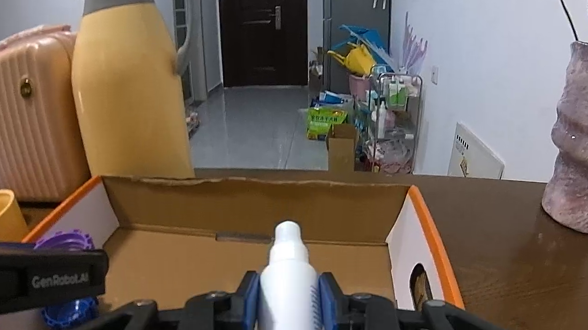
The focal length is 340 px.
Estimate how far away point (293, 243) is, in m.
0.151
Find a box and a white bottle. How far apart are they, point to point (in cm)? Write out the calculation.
Box: at (342, 135), depth: about 207.7 cm
White bottle: at (289, 308), depth: about 11.6 cm
Offset across the image: about 55.3 cm
Depth offset = 207.7 - 11.6 = 196.1 cm
Total distance = sqrt(offset across the image^2 + depth offset^2) = sqrt(55.3^2 + 196.1^2) = 203.7 cm
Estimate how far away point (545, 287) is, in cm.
26.8
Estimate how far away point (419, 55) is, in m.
1.770
